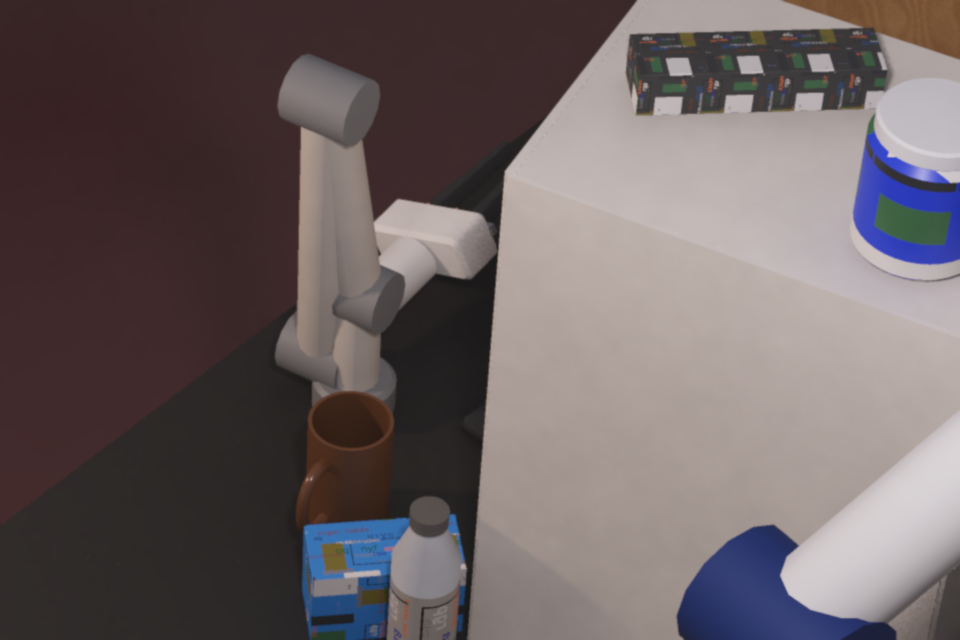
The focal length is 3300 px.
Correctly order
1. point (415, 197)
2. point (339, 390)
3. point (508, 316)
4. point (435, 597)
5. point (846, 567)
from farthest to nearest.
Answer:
point (415, 197) > point (339, 390) > point (435, 597) > point (508, 316) > point (846, 567)

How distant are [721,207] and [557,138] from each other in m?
0.13

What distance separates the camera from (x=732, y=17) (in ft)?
7.86

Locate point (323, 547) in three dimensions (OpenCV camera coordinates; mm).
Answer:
(-121, 177, 2562)

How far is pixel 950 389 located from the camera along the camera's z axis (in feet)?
7.17

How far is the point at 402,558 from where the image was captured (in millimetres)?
2482

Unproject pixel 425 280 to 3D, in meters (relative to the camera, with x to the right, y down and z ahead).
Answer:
(-0.047, -0.034, 2.819)

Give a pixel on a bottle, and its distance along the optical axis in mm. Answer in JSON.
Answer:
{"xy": [425, 576], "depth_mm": 2478}

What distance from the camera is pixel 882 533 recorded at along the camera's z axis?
1.98 m

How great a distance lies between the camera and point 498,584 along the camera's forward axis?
251.3 centimetres

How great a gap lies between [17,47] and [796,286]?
7.293 ft

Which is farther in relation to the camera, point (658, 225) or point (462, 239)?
point (462, 239)

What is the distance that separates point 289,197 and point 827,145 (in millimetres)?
1820

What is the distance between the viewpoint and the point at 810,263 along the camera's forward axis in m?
2.20

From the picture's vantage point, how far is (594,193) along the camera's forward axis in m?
2.24

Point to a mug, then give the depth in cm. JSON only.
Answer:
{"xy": [347, 461], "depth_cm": 259.9}

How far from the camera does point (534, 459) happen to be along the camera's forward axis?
2410mm

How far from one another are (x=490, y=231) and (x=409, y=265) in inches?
3.07

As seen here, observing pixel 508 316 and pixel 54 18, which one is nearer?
pixel 508 316
